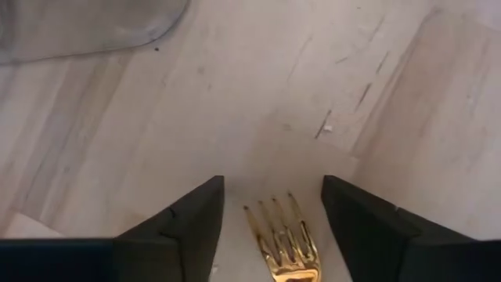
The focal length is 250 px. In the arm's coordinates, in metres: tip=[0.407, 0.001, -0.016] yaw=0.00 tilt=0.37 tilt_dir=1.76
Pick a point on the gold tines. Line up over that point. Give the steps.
Gold tines: at (287, 238)
Going straight down, the gripper lands at: (276, 187)
Offset right in the image ≈ 0.005 m
Offset up in the image ≈ -0.019 m
Image right, in the arm's axes = (cos(yaw), sin(yaw)) = (cos(0.00), sin(0.00)) = (1.000, 0.000)
Image up, in the arm's axes = (-sin(yaw), cos(yaw)) = (0.000, 1.000)
Move = offset right × image right + offset up × image up = 0.005 × (1.000, 0.000) + (-0.019) × (0.000, 1.000) = (0.005, -0.019) m
Target = tip + move = (0.407, 0.001) + (0.005, -0.019) = (0.412, -0.018) m
Length of the move = √(0.005² + (-0.019)²) = 0.01965 m
Lined up already (within 0.02 m)? 0.01965 < 0.02, so yes
